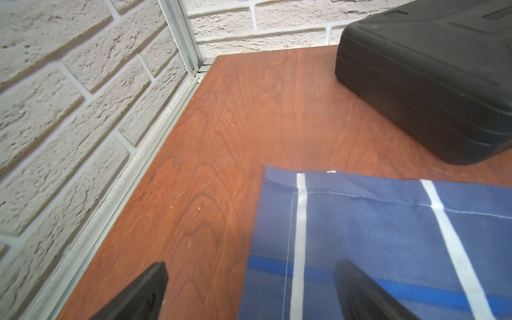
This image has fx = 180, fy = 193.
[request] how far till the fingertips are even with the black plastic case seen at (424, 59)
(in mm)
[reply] 117 millimeters forward.
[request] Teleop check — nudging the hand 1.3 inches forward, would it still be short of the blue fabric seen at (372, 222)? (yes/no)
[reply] Yes
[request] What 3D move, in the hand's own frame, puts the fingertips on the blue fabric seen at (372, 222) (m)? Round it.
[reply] In the end effector's own frame, reaching the blue fabric seen at (372, 222) takes a move of 0.10 meters right, 0.02 meters down and 0.05 meters forward.
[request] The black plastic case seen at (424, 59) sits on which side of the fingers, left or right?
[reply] For the black plastic case seen at (424, 59), it's right.
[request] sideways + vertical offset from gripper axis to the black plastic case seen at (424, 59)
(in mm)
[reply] To center the black plastic case seen at (424, 59) on the tool axis, the gripper moves 151 millimeters right and 93 millimeters up.
